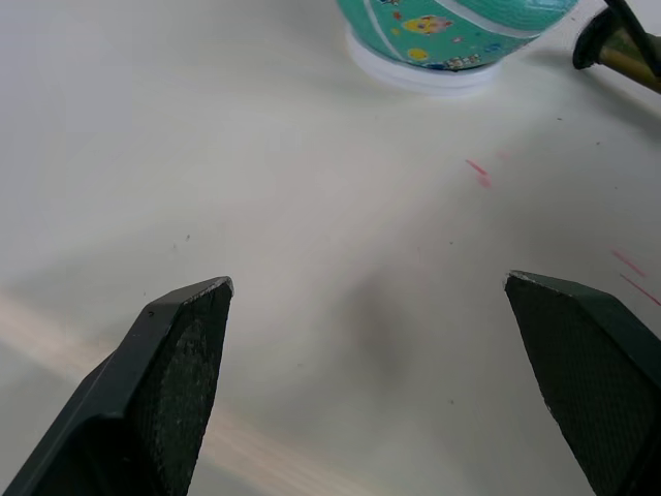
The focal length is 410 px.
How far away from the viewer does the ball @ (454, 26) sit?
A: 313 millimeters
B: 467 millimeters
C: 210 millimeters
Answer:
C
Am I right that the point at (593, 411) is closer to the camera than the point at (308, 303), or not?
A: Yes
B: No
Answer:
A
Does the point at (198, 426) sit beyond the 30 millimeters mark from the camera?
A: No
B: Yes
Answer:
B
the depth at the point at (378, 300)?
A: 113 millimeters
B: 222 millimeters
C: 158 millimeters
Answer:
C
Camera-to-point at (590, 315) range?
A: 746 millimeters
B: 155 millimeters
C: 71 millimeters
D: 340 millimeters
Answer:
C
